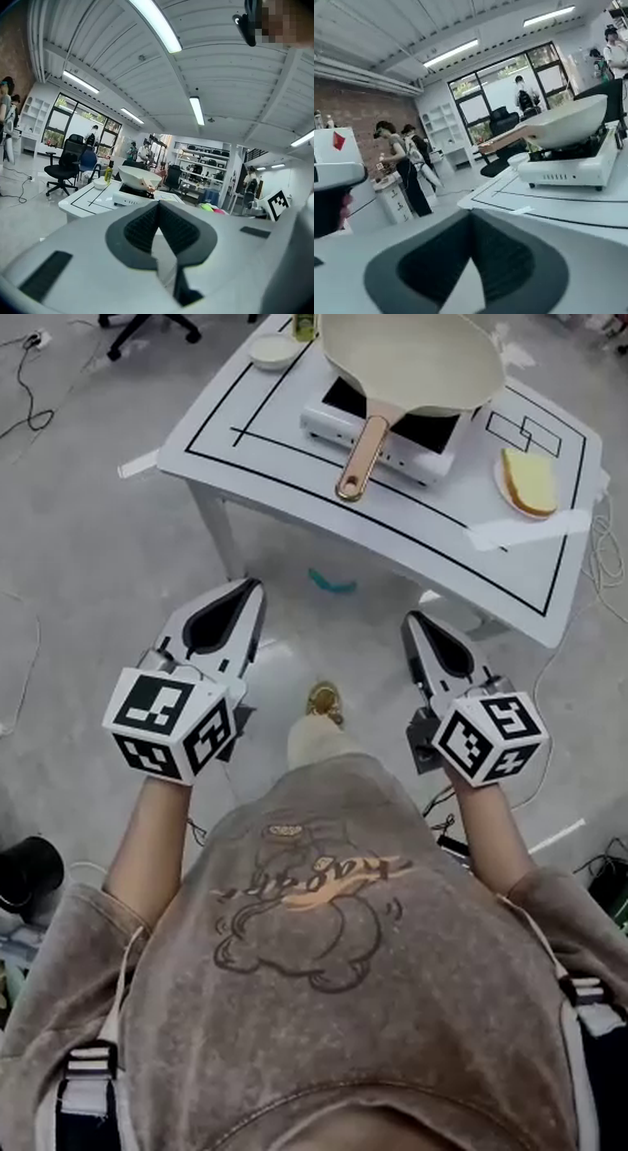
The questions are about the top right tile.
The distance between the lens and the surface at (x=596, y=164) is 33 centimetres.
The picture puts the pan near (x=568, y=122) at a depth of 36 centimetres.
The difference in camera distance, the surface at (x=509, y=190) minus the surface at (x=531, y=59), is -305 centimetres.
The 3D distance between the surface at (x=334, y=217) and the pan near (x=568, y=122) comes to 48 centimetres.
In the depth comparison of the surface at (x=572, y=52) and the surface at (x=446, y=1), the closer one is the surface at (x=446, y=1).
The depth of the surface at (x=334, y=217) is 19 centimetres.
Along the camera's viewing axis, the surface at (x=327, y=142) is 127 centimetres out.
